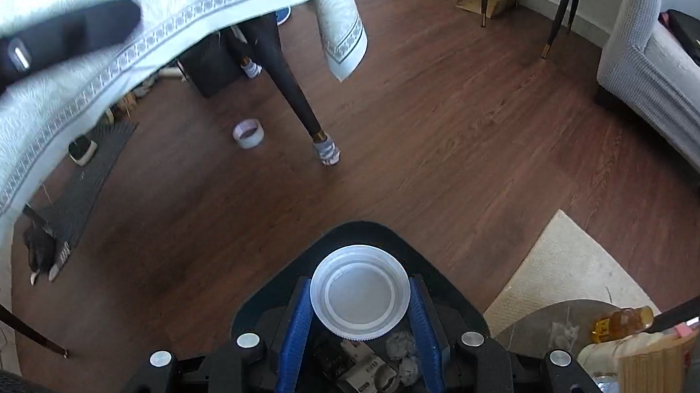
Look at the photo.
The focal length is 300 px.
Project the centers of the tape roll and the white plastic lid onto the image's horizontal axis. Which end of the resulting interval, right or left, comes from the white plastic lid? Right.
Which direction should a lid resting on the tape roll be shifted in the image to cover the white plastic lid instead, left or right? Right.
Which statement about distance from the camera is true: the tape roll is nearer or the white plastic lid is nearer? The white plastic lid is nearer.
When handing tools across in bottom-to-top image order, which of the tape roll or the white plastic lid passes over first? The white plastic lid.
